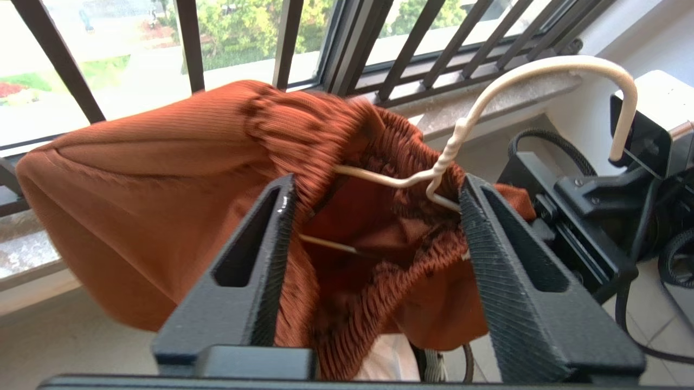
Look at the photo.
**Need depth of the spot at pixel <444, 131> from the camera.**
about 90.6 centimetres

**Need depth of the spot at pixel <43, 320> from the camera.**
about 76.2 centimetres

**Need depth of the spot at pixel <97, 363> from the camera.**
about 76.3 centimetres

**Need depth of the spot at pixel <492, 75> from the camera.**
about 95.4 centimetres

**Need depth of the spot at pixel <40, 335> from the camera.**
about 75.2 centimetres

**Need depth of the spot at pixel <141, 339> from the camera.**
about 80.2 centimetres

